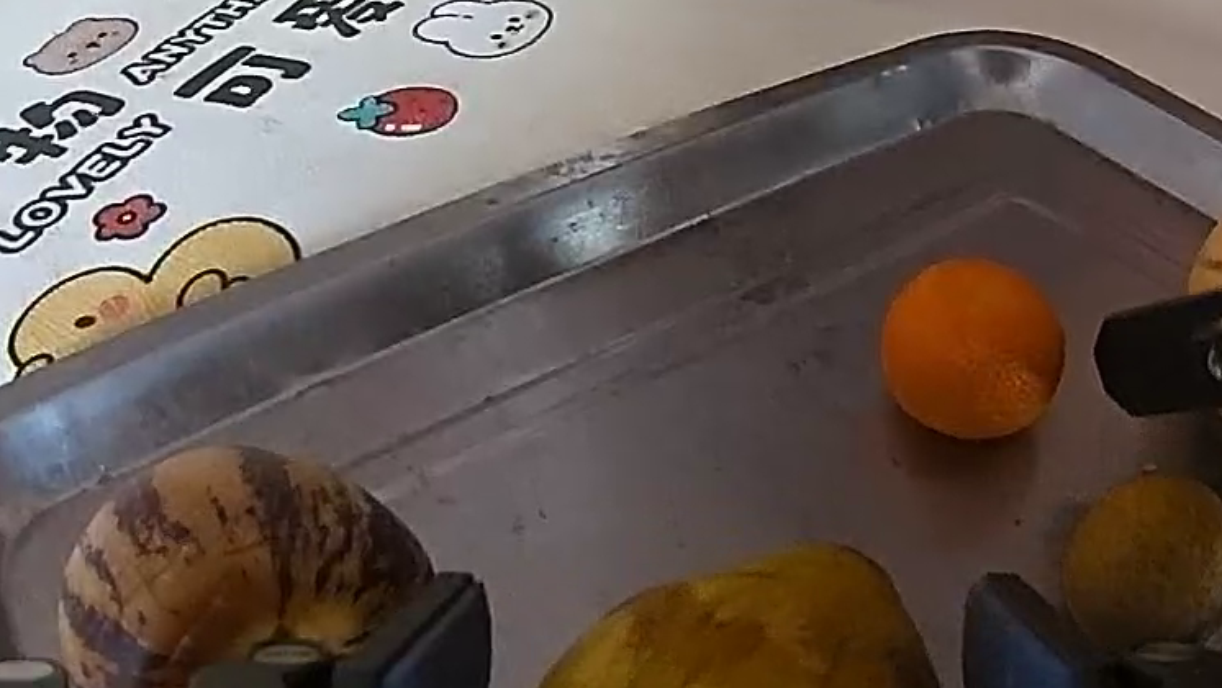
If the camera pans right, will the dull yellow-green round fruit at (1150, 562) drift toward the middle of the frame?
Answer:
Yes
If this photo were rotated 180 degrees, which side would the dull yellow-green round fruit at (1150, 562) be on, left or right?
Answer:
Left
